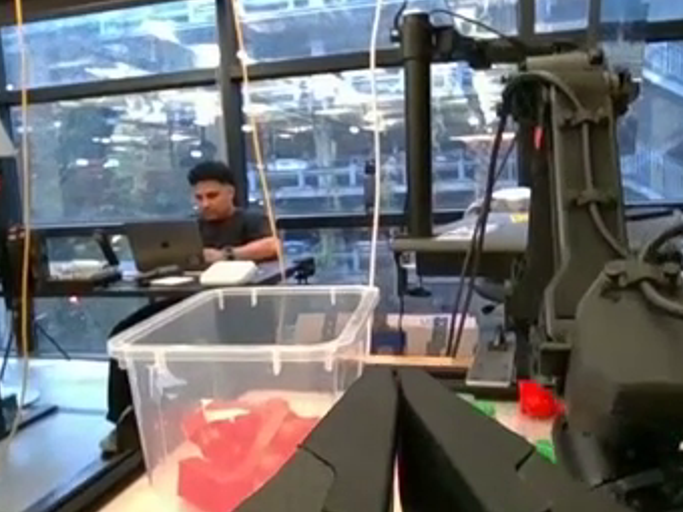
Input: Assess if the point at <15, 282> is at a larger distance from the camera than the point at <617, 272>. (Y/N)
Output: Y.
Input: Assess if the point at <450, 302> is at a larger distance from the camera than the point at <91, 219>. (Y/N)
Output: N.
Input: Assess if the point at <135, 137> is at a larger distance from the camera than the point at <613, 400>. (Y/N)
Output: Y.
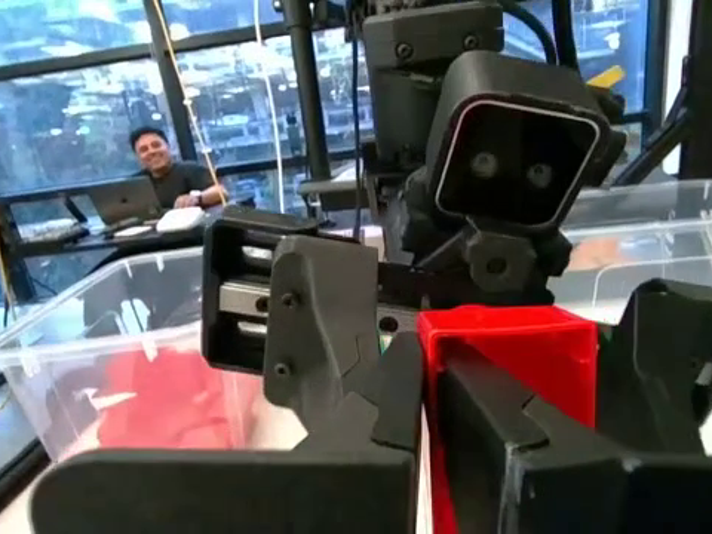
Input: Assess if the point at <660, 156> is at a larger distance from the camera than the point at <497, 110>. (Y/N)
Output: Y.
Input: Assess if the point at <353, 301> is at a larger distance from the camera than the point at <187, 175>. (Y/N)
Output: N.
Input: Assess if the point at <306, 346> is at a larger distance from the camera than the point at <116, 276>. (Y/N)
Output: N.
